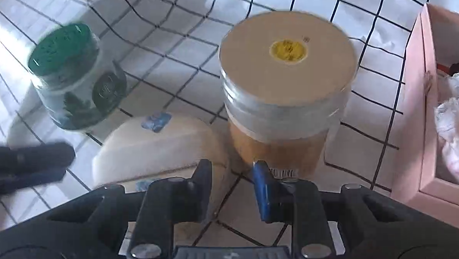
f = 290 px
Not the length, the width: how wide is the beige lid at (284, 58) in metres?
0.071
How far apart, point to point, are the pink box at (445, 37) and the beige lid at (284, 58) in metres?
0.221
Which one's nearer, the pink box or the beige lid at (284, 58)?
beige lid
